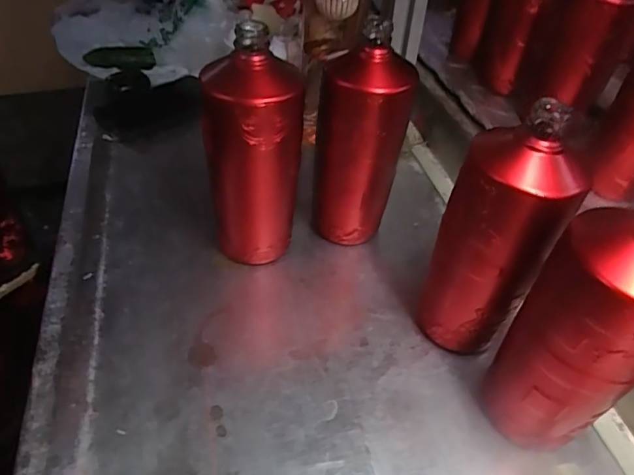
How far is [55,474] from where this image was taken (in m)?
0.33

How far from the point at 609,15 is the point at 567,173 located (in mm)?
390

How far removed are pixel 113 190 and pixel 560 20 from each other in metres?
0.63

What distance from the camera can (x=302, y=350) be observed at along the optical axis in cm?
42.5

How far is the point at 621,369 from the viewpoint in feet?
0.95

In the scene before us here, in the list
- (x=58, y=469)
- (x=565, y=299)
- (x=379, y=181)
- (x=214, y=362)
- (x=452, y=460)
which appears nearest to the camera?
(x=565, y=299)

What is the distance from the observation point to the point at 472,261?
1.250 feet

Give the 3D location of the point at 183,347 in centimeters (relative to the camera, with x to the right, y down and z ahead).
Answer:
(-11.2, 9.2, 41.5)

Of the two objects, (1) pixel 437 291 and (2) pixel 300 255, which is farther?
(2) pixel 300 255

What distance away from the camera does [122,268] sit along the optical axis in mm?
475

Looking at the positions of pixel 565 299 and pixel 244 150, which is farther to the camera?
pixel 244 150

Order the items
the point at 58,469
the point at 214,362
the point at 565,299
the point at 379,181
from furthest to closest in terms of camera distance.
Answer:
the point at 379,181 > the point at 214,362 > the point at 58,469 > the point at 565,299

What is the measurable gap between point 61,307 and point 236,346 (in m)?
0.16

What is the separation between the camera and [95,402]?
0.37 metres

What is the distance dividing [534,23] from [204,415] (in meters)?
0.69

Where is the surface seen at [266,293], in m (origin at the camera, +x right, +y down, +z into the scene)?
(-0.048, 0.053, 0.472)

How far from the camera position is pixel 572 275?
29.0cm

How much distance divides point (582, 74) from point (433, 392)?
18.44 inches

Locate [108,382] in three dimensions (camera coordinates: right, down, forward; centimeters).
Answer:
(-16.3, 11.3, 38.5)

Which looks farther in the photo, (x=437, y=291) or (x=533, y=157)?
(x=437, y=291)

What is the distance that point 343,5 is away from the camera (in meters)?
0.62

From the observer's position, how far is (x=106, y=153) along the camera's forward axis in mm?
614

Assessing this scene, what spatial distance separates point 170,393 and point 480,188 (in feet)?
0.91
